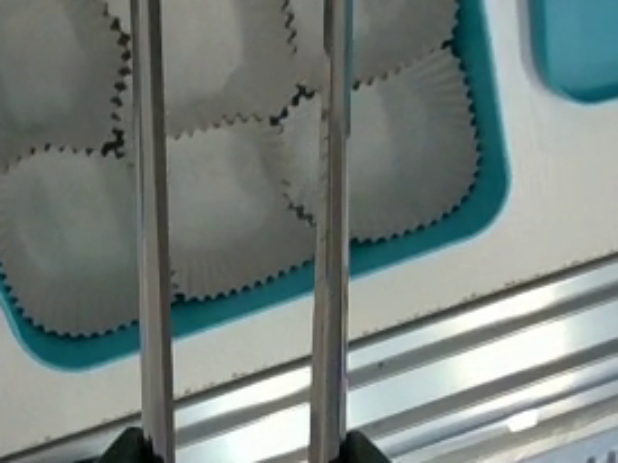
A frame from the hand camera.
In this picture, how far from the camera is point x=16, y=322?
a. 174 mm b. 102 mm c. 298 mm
c
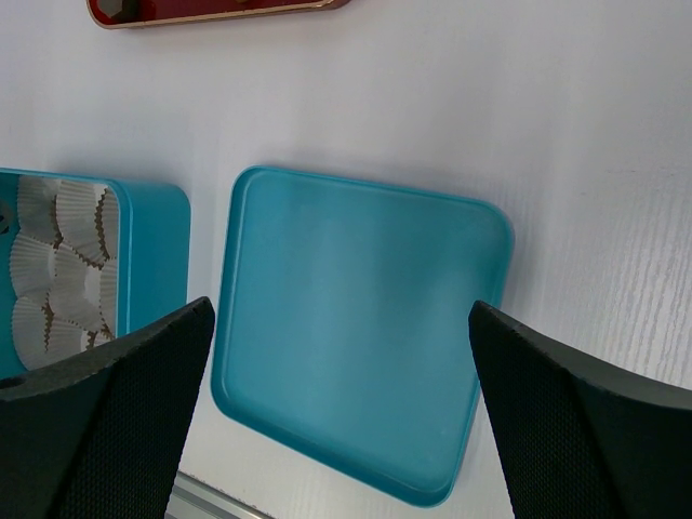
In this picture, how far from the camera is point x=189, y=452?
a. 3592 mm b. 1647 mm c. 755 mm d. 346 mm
d
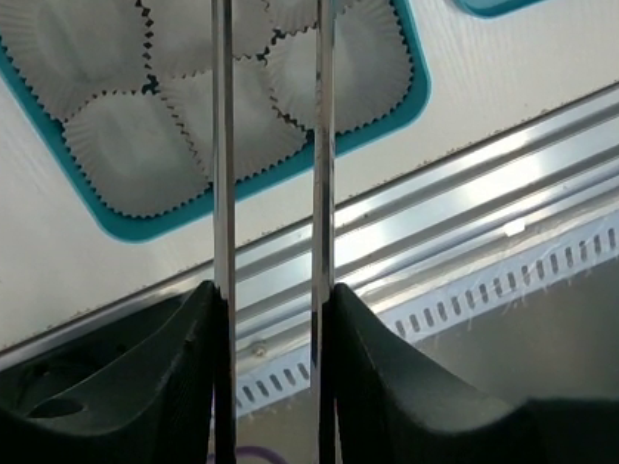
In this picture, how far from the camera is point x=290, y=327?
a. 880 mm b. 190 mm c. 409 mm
c
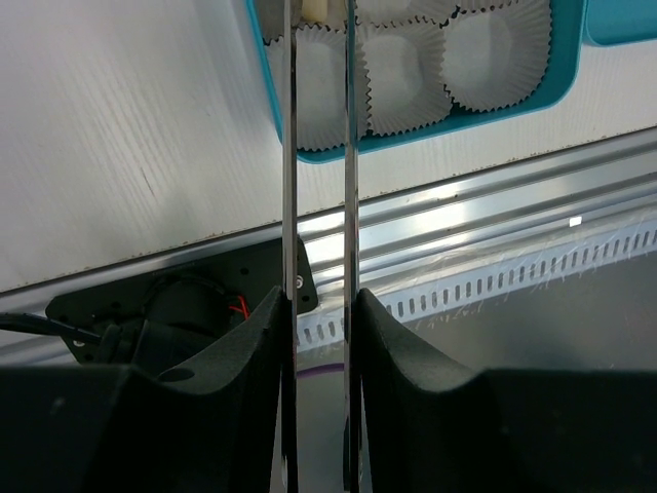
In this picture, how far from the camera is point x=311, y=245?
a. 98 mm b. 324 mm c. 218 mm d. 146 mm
b
